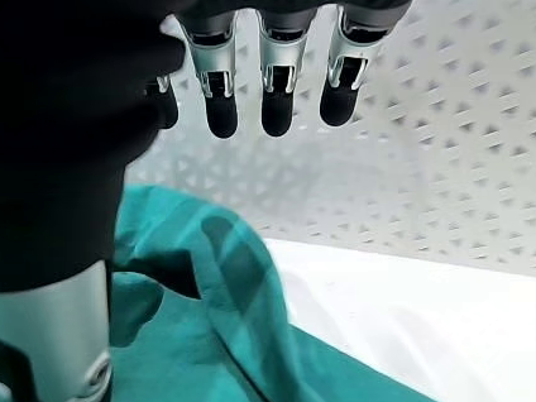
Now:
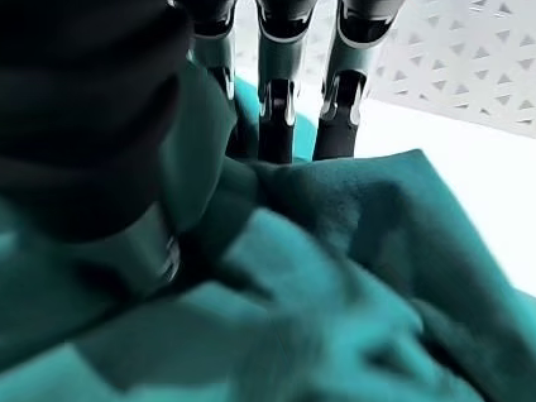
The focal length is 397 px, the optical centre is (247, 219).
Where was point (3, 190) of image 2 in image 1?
on the gripper
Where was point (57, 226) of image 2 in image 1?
on the gripper
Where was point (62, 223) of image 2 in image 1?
on the gripper
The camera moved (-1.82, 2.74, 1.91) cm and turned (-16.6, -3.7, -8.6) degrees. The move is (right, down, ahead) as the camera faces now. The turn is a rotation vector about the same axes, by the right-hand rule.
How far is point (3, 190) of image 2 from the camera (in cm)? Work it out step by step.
Same point in image 1: it moves with the camera, so can't triangulate
Estimated depth ≈ 6.3 cm
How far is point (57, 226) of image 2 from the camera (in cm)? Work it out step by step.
Same point in image 1: it moves with the camera, so can't triangulate
Estimated depth ≈ 7.3 cm
